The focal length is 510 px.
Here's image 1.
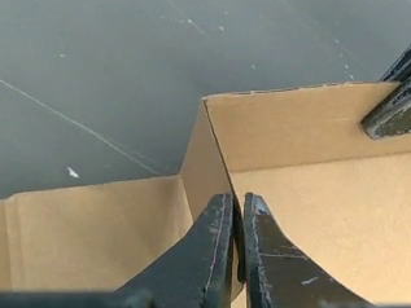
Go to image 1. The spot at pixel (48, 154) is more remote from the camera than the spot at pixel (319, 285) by 178 mm.
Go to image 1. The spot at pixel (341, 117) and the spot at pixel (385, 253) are 71 mm apart.
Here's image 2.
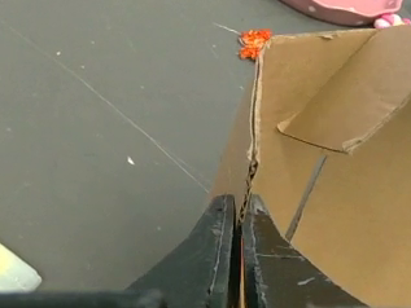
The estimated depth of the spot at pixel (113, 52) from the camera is 394 mm.
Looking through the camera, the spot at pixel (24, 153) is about 317 mm away.
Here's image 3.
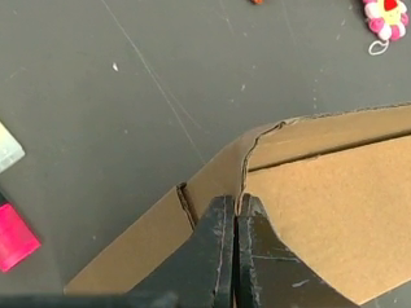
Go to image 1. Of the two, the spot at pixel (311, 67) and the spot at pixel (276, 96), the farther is the spot at pixel (311, 67).
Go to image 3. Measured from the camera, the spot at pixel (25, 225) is 310 mm away.
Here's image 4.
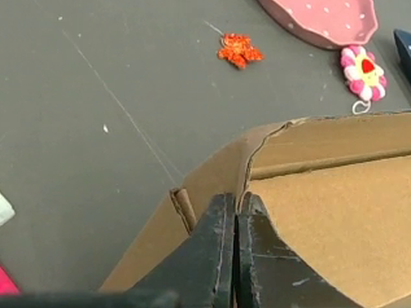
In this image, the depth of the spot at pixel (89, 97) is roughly 395 mm.
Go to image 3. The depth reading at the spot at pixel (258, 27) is 465 mm.
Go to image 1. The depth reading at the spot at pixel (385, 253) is 219 mm.
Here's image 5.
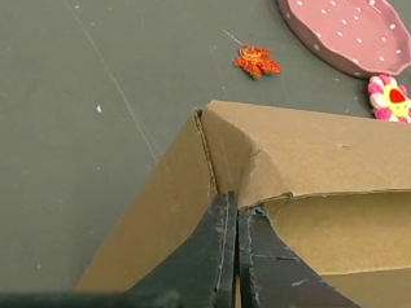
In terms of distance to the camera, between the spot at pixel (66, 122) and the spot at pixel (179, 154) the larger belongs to the spot at pixel (66, 122).
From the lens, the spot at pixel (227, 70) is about 471 mm away.
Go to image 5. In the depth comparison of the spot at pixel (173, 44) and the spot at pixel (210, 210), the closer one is the spot at pixel (210, 210).
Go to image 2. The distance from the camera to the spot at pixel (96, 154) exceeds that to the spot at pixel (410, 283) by 83 mm.
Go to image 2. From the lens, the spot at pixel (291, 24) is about 486 mm away.
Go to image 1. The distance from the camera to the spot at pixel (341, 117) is 189 mm.
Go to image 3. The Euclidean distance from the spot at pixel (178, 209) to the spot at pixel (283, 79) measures 310 mm.
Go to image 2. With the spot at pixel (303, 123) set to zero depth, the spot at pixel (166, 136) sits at 186 mm.
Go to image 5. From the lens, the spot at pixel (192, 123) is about 169 mm away.
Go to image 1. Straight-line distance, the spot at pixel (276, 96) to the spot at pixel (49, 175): 137 mm.
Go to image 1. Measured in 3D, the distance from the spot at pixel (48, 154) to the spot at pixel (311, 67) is 172 mm.
